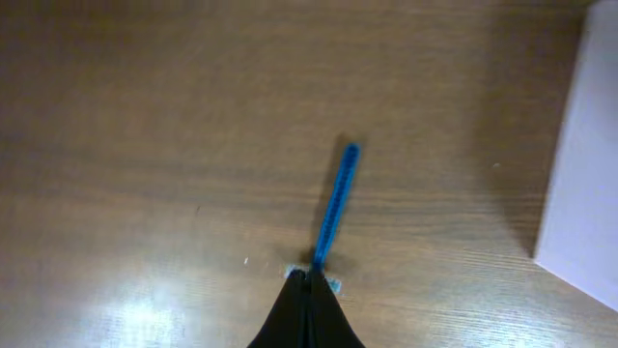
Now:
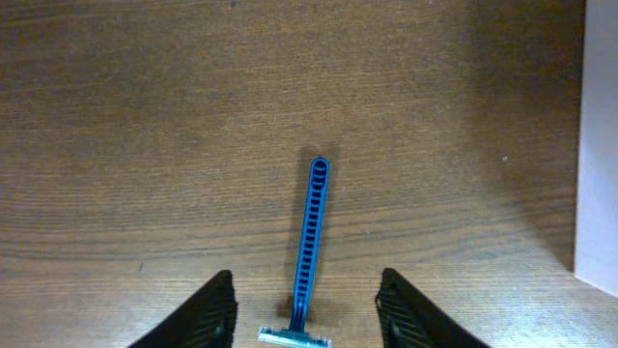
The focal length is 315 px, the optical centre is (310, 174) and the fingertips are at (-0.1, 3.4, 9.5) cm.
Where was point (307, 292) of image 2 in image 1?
[327, 245]
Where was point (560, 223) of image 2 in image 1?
[529, 220]
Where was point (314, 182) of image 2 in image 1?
[345, 162]
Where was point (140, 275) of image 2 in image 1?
[197, 216]
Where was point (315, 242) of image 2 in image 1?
[339, 208]
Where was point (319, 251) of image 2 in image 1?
[341, 215]
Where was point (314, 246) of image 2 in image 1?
[338, 211]
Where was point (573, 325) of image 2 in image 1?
[526, 298]
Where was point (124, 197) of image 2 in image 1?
[191, 153]
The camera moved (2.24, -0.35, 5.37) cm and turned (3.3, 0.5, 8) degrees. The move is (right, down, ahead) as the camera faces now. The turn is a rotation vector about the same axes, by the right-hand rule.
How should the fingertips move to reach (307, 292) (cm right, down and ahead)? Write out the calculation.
In image 1: (327, 245)
Lens distortion: small
Corrected for the turn = (327, 245) rotated by (-3.3, -0.5, -8) degrees = (336, 261)
Parallax in y = 261 - 292 = -31 px
Pixels from centre = 261 - 174 = 87 px
Depth = (focal length · move down - pixels from centre · move ahead) / parallax = (315 · (-0.35) - 87 · 5.37) / (-31) = (-110.25 - 467.19) / (-31) = -577.44 / (-31) = 18.6 cm
Right of the camera = (x - centre x) · depth / focal length = (307 - 310) · 18.6 / 315 = -0.2 cm
Down from the camera = (y - centre y) · depth / focal length = (292 - 174) · 18.6 / 315 = 7.0 cm
Offset = (right, down, depth) - fingertips = (-0.2, 7.0, 18.6) - (-0.1, 3.4, 9.5) = (-0.1, 3.6, 9.1) cm
Is that point where the fingertips would close? no
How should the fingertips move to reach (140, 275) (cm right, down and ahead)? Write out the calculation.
In image 1: (197, 216)
Lens distortion: small
Corrected for the turn = (197, 216) rotated by (-3.3, -0.5, -8) degrees = (201, 251)
Parallax in x = 201 - 140 = 61 px
Pixels from centre = 201 - 310 = -109 px
Depth = (focal length · move right - pixels from centre · move ahead) / parallax = (315 · 2.24 - (-109) · 5.37) / 61 = (705.6 - (-585.33)) / 61 = 1290.93 / 61 = 21.2 cm
Right of the camera ≈ -11.6 cm
Down from the camera ≈ 6.9 cm
Offset = (right, down, depth) - fingertips = (-11.6, 6.9, 21.2) - (-0.1, 3.4, 9.5) = (-11.5, 3.5, 11.7) cm
Is that point where the fingertips would close? no
